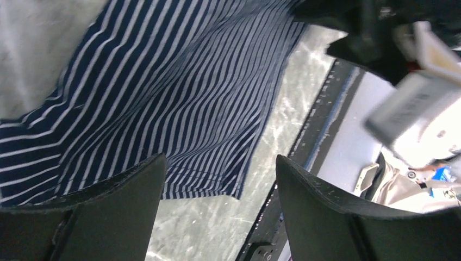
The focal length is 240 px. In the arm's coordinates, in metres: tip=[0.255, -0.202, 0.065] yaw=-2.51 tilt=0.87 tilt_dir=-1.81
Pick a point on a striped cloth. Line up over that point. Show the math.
Striped cloth: pixel (168, 84)
Where the gripper would land: (174, 134)
Offset right in the picture ≈ -0.002 m
Offset up in the picture ≈ 0.041 m
Picture right, in the arm's axes = (cos(yaw), sin(yaw)) = (cos(-2.51), sin(-2.51)) = (-0.807, -0.590)
Picture up, in the arm's axes = (-sin(yaw), cos(yaw)) = (0.590, -0.807)
Move = offset right × picture right + offset up × picture up = -0.002 × (-0.807, -0.590) + 0.041 × (0.590, -0.807) = (0.026, -0.032) m
New position = tip + move = (0.255, -0.202) + (0.026, -0.032) = (0.281, -0.234) m
Distance to move = √(0.026² + (-0.032)²) = 0.041 m
Lined up already (within 0.02 m)? 0.041 ≥ 0.02, so no
